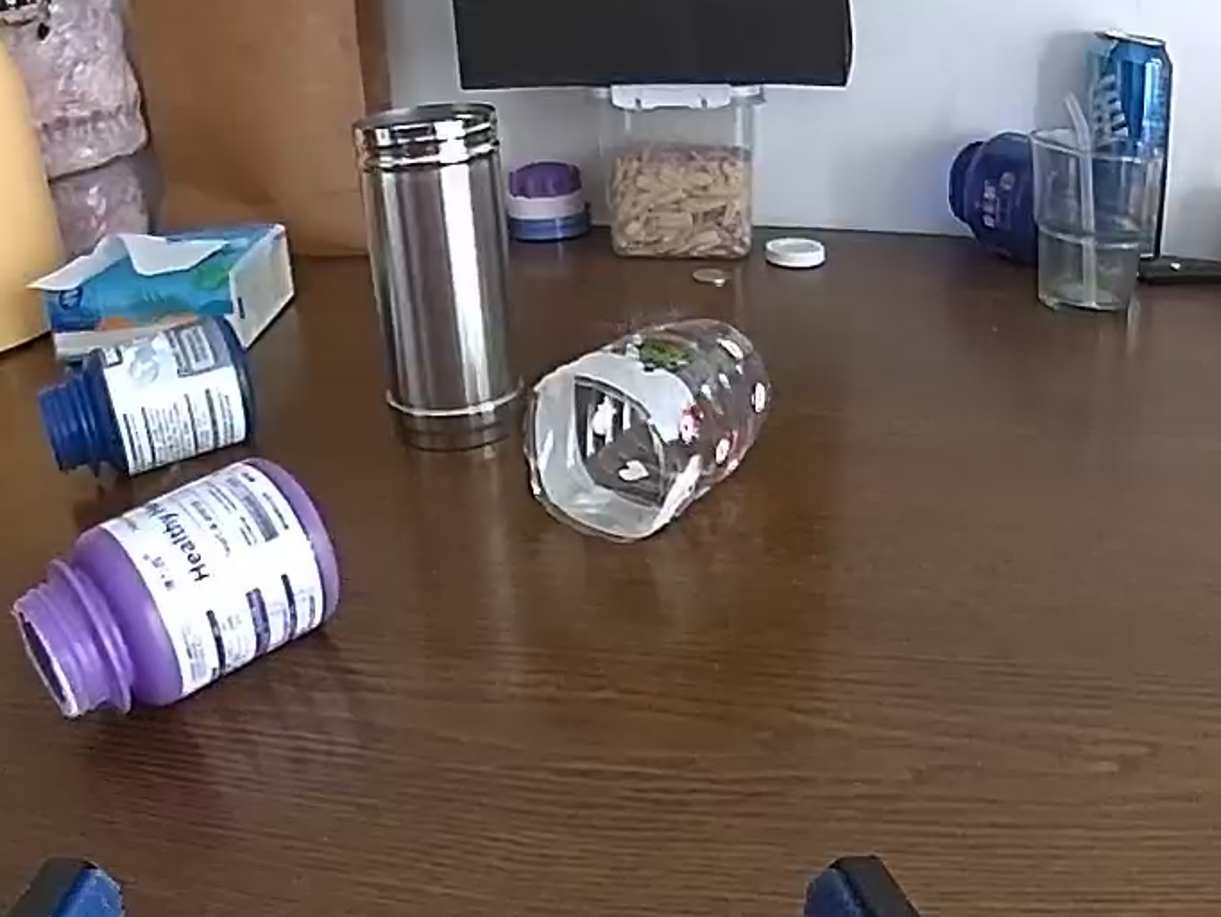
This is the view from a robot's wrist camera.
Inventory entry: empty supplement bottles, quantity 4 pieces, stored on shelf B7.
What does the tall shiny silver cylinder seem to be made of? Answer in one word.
Metal

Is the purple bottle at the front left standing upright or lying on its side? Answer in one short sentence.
The purple bottle is lying on its side.

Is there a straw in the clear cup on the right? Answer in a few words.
Yes, there is a straw.

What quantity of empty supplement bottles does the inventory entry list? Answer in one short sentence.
The entry lists 4 pieces.

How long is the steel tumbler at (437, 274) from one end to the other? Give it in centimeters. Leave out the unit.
15.4

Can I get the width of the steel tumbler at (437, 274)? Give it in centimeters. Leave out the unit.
6.0

